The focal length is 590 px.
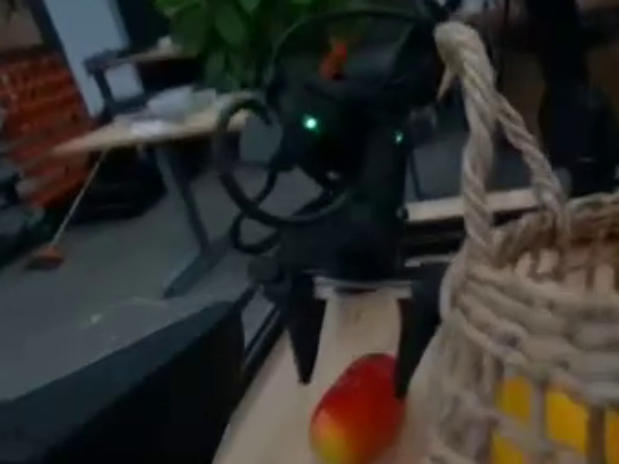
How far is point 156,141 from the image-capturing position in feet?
9.18

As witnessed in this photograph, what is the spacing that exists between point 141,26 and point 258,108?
532.9 centimetres

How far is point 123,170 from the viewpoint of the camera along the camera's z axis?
4.73 metres

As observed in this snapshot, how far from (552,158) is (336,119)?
0.36 meters

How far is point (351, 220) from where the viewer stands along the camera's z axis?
401 millimetres

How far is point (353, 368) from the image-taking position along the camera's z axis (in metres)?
0.48

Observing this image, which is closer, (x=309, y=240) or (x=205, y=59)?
(x=309, y=240)

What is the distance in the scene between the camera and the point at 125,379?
7.7cm

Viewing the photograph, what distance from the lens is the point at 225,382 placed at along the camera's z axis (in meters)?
0.10

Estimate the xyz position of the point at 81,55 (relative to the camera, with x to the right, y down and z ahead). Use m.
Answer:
(-1.914, -1.508, 5.423)

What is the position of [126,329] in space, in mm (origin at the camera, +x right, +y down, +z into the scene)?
(-843, 462, 2971)

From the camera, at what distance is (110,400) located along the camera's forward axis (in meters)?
0.07

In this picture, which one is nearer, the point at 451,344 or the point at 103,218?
the point at 451,344

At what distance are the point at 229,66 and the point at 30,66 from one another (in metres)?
4.78

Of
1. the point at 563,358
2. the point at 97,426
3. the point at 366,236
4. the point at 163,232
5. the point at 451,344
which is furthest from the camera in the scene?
the point at 163,232

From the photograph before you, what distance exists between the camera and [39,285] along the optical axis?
3.83 metres

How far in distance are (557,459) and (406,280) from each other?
287 mm

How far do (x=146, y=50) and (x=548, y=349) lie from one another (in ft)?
17.80

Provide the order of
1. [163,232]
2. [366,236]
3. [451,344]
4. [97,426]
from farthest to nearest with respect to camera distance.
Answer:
[163,232] → [366,236] → [451,344] → [97,426]

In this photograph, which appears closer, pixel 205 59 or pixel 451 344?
pixel 451 344

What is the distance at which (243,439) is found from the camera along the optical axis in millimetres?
530

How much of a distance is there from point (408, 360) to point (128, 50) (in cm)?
540.6

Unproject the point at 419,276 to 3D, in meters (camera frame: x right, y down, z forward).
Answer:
(0.083, 0.034, 0.437)
